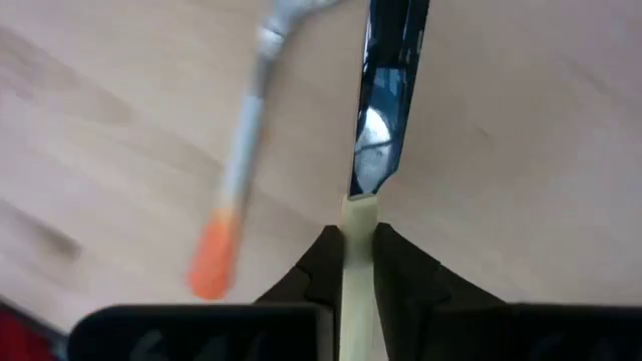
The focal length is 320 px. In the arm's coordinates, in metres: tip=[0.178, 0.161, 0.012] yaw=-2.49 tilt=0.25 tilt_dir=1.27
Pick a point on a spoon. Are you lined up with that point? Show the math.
Spoon: pixel (236, 175)
Where the gripper would land: (359, 206)
Offset right in the image: about -0.050 m
Offset up in the image: about 0.008 m
Image right, in the arm's axes = (cos(yaw), sin(yaw)) = (cos(-2.49), sin(-2.49)) = (-0.795, -0.606)
Image up, in the arm's axes = (-sin(yaw), cos(yaw)) = (0.606, -0.795)
Move = offset right * image right + offset up * image up = -0.050 * (-0.795, -0.606) + 0.008 * (0.606, -0.795) = (0.045, 0.024) m
New position = tip + move = (0.178, 0.161) + (0.045, 0.024) = (0.223, 0.185) m
Length of the move = sqrt(0.045^2 + 0.024^2) = 0.051 m
Lined up (within 0.02 m)? 0.051 >= 0.02, so no
